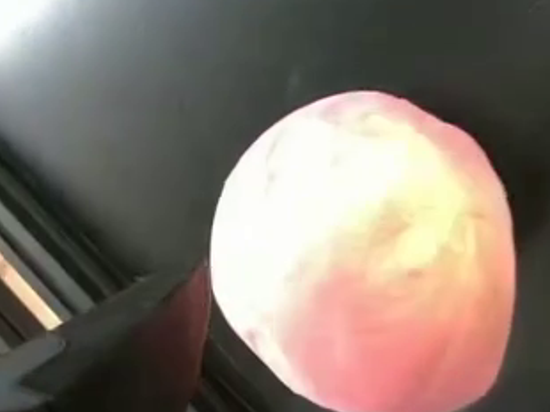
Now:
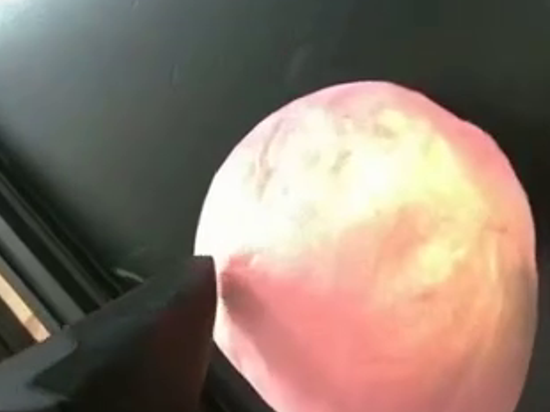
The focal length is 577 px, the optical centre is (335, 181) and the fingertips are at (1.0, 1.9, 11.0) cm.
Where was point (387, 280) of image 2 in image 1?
[378, 264]
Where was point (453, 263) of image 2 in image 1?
[436, 246]
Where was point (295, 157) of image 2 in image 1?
[293, 162]
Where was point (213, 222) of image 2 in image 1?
[223, 225]
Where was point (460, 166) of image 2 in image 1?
[441, 161]
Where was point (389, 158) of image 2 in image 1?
[376, 158]
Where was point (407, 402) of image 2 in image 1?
[399, 366]
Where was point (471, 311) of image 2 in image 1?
[453, 286]
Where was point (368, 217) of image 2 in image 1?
[359, 210]
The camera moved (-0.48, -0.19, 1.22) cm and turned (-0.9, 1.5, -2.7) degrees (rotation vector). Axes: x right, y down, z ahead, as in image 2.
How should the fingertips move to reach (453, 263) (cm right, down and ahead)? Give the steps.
In image 1: (436, 246)
Lens distortion: small
Corrected for the turn = (436, 246) rotated by (0.9, -1.5, 2.7) degrees = (417, 241)
Disparity in x = 417 - 453 = -36 px
Pixels from centre = 417 - 335 = 82 px
Depth = (focal length * move right - pixels from centre * move ahead) / disparity = (577 * (-0.48) - 82 * 1.22) / (-36) = (-276.96 - 100.04) / (-36) = -377 / (-36) = 10.5 cm
Right of the camera = (x - centre x) * depth / focal length = (453 - 335) * 10.5 / 577 = 2.1 cm
Down from the camera = (y - centre y) * depth / focal length = (263 - 181) * 10.5 / 577 = 1.5 cm
Offset = (right, down, depth) - fingertips = (2.1, 1.5, 10.5) - (1.0, 1.9, 11.0) = (1.1, -0.4, -0.5) cm
Would closing now pinch that exact spot? yes
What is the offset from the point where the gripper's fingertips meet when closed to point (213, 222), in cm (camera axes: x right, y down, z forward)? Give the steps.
In image 1: (223, 225)
Lens distortion: small, but the point shifts too little to triangulate reliably
Depth ≈ 11.1 cm
Right of the camera = (x - centre x) * depth / focal length = (213 - 335) * 11.1 / 577 = -2.3 cm
Down from the camera = (y - centre y) * depth / focal length = (222 - 181) * 11.1 / 577 = 0.8 cm
Offset = (right, down, depth) - fingertips = (-2.3, 0.8, 11.1) - (1.0, 1.9, 11.0) = (-3.3, -1.1, 0.1) cm
Would closing now pinch that exact spot? maybe
